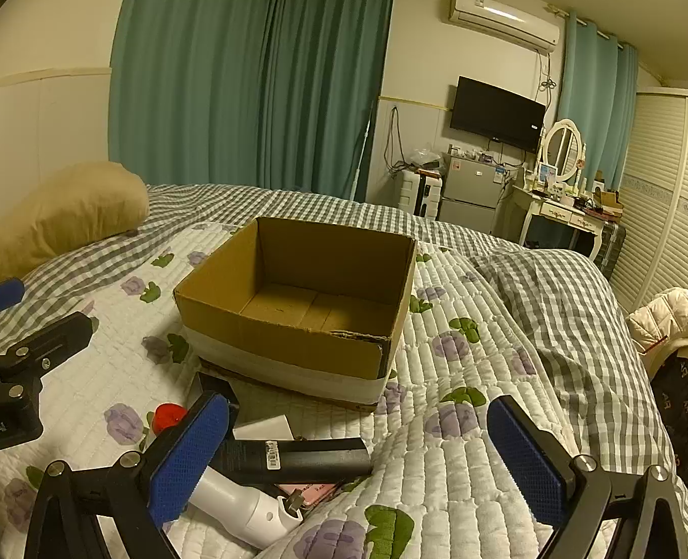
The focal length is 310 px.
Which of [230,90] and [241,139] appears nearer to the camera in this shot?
[230,90]

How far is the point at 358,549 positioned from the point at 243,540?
105 mm

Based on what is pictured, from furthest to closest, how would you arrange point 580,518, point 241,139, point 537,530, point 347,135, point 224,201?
point 347,135, point 241,139, point 224,201, point 537,530, point 580,518

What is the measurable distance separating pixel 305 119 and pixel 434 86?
3.440ft

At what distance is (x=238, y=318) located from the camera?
0.839ft

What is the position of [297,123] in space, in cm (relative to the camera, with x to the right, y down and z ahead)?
(-38.6, -128.2, 230.6)

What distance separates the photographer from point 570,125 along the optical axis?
1.75 m

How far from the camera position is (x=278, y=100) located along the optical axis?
2.21m

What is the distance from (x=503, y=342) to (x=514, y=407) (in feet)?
0.85

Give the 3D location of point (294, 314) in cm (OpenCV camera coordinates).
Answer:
(-6.7, 4.7, 41.7)

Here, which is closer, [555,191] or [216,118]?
[216,118]

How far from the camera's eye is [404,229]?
0.68 meters

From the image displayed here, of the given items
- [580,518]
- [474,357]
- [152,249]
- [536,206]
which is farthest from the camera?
[536,206]

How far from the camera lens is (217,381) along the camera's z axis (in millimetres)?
279

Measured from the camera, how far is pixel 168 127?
4.055ft

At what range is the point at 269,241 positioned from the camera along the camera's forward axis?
433 millimetres

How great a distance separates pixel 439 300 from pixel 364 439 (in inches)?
9.16

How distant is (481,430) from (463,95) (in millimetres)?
2412

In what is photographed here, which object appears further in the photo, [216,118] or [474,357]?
[216,118]

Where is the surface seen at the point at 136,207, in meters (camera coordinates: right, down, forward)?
(-0.316, -0.116, 0.388)

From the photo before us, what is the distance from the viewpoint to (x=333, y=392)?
11.06 inches

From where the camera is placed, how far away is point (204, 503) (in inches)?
5.95

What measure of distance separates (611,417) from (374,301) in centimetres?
33.8
